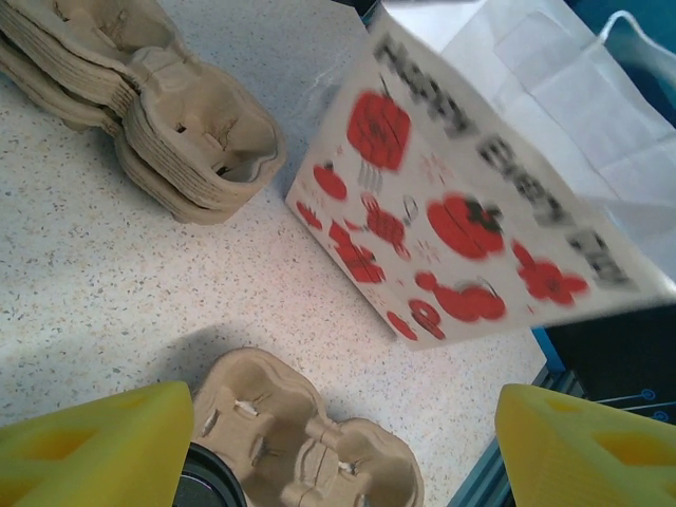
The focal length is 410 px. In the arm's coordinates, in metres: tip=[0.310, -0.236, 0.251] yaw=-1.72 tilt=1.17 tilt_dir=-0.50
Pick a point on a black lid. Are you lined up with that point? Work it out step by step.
Black lid: at (207, 485)
Going straight down, the gripper lands at: (102, 470)
Gap right in the image ≈ 0.020 m
Gap up in the image ≈ -0.011 m
Image right, in the arm's axes = (cos(yaw), sin(yaw)) = (cos(-1.72), sin(-1.72)) = (-0.149, -0.989)
Image up, in the arm's axes = (-sin(yaw), cos(yaw)) = (0.989, -0.149)
Move = gap right × image right + gap up × image up = 0.020 × (-0.149, -0.989) + (-0.011) × (0.989, -0.149) = (-0.014, -0.018) m
Goal = tip + move = (0.310, -0.236) + (-0.014, -0.018) = (0.296, -0.254) m
Distance to move = √((-0.014)² + (-0.018)²) = 0.023 m
Lined up (within 0.02 m)? 0.023 ≥ 0.02, so no
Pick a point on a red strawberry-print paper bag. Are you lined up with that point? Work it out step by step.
Red strawberry-print paper bag: at (447, 219)
Going straight down, the gripper lands at: (102, 470)
Gap right in the image ≈ 0.129 m
Gap up in the image ≈ 0.148 m
Image right, in the arm's axes = (cos(yaw), sin(yaw)) = (cos(-1.72), sin(-1.72)) = (-0.149, -0.989)
Image up, in the arm's axes = (-sin(yaw), cos(yaw)) = (0.989, -0.149)
Move = gap right × image right + gap up × image up = 0.129 × (-0.149, -0.989) + 0.148 × (0.989, -0.149) = (0.127, -0.150) m
Goal = tip + move = (0.310, -0.236) + (0.127, -0.150) = (0.437, -0.386) m
Distance to move = √(0.127² + (-0.150)²) = 0.197 m
Lined up (within 0.02 m)? 0.197 ≥ 0.02, so no
